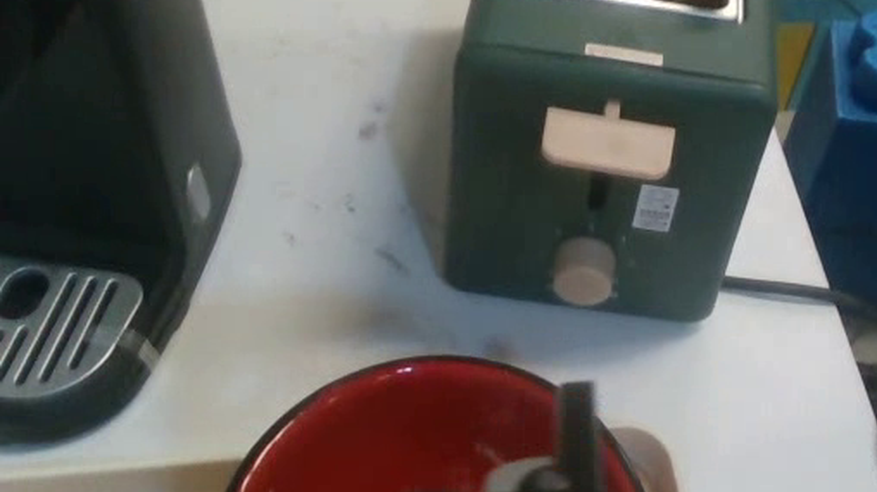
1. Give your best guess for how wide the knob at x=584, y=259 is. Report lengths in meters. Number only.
0.026
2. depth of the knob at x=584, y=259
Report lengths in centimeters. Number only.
46.2
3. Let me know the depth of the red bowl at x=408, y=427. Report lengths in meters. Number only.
0.418
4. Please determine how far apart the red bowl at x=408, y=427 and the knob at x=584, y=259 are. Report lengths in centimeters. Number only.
10.7
